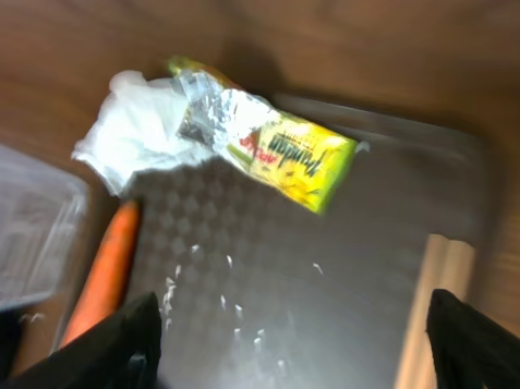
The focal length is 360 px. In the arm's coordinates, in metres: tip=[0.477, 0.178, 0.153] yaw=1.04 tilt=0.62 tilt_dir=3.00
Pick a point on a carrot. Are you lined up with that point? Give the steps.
Carrot: at (100, 295)
Spot straight below the gripper: (357, 272)
Gap right in the picture ≈ -0.197 m
Gap up in the picture ≈ -0.023 m
Picture right, in the arm's axes = (cos(yaw), sin(yaw)) = (cos(1.04), sin(1.04)) = (0.506, 0.862)
Picture up, in the arm's axes = (-sin(yaw), cos(yaw)) = (-0.862, 0.506)
Move = gap right · picture right + gap up · picture up = -0.197 · (0.506, 0.862) + (-0.023) · (-0.862, 0.506) = (-0.080, -0.181) m
New position = tip + move = (0.477, 0.178) + (-0.080, -0.181) = (0.397, -0.003) m
Length of the move = √((-0.080)² + (-0.181)²) = 0.198 m
Lined up (within 0.02 m)? 0.198 ≥ 0.02, so no
